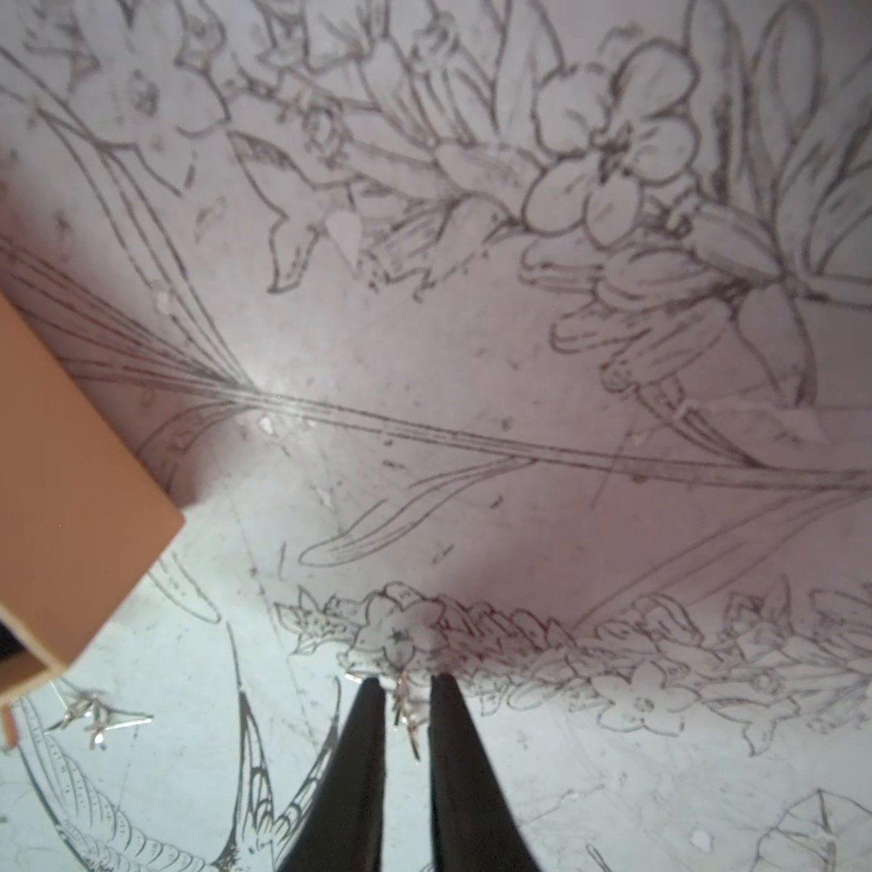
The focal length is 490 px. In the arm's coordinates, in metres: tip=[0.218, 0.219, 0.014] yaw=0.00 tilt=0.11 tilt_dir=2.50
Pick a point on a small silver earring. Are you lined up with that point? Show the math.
Small silver earring: pixel (402, 705)
Where the gripper would land: (412, 668)
Offset right in the picture ≈ -0.002 m
Offset up in the picture ≈ -0.012 m
Picture right, in the arm's axes = (cos(yaw), sin(yaw)) = (cos(0.00), sin(0.00)) = (1.000, 0.000)
Picture up, in the arm's axes = (-sin(yaw), cos(yaw)) = (0.000, 1.000)
Move = offset right * picture right + offset up * picture up = -0.002 * (1.000, 0.000) + (-0.012) * (0.000, 1.000) = (-0.002, -0.012) m
Goal = tip + move = (0.218, 0.219) + (-0.002, -0.012) = (0.216, 0.207) m
Distance to move = sqrt((-0.002)^2 + (-0.012)^2) = 0.012 m
Lined up (within 0.02 m)? 0.012 < 0.02, so yes
